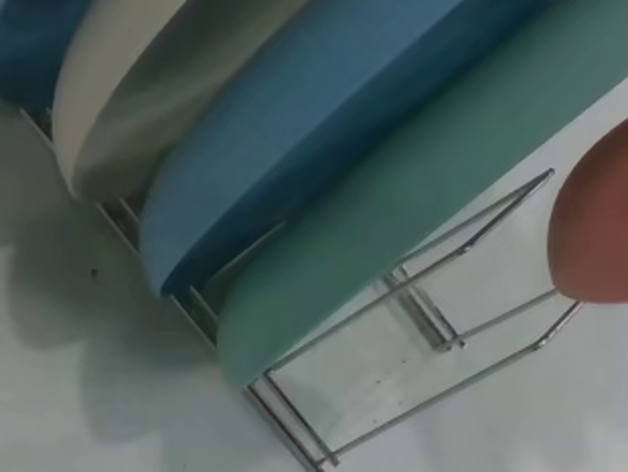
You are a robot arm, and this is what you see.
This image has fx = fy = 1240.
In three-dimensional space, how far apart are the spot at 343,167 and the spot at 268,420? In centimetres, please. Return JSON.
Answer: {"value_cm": 12.3}
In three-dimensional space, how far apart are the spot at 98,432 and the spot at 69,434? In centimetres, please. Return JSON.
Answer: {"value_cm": 0.9}
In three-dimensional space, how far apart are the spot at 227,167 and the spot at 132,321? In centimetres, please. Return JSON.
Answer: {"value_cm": 11.4}
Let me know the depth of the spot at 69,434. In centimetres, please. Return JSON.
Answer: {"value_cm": 36.8}
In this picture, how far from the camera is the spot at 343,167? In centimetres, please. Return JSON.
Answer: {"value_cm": 31.8}
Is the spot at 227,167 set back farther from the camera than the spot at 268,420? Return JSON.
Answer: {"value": false}
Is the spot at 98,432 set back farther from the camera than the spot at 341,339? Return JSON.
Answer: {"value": false}
